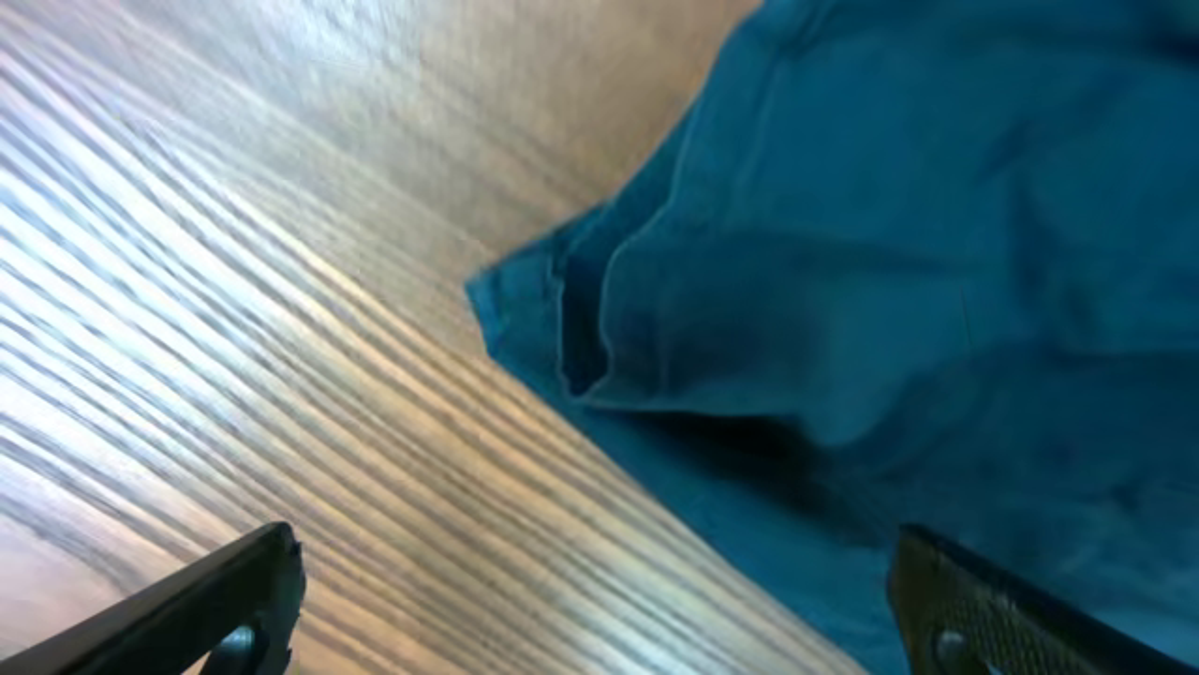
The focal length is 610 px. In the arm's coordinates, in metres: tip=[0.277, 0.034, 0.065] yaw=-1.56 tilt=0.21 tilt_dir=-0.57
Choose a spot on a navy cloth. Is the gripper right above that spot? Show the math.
Navy cloth: at (858, 325)
Going straight down, the gripper lands at: (563, 382)
Error right in the picture ≈ 0.086 m
Error up in the picture ≈ 0.014 m
Picture right, in the arm's axes = (cos(yaw), sin(yaw)) = (cos(-1.56), sin(-1.56)) = (0.011, -1.000)
Picture up, in the arm's axes = (-sin(yaw), cos(yaw)) = (1.000, 0.011)
Move = error right × picture right + error up × picture up = 0.086 × (0.011, -1.000) + 0.014 × (1.000, 0.011) = (0.015, -0.086) m
Target = tip + move = (0.277, 0.034) + (0.015, -0.086) = (0.292, -0.052) m
Distance to move = √(0.015² + (-0.086)²) = 0.087 m
Lined up (within 0.02 m)? 0.087 ≥ 0.02, so no
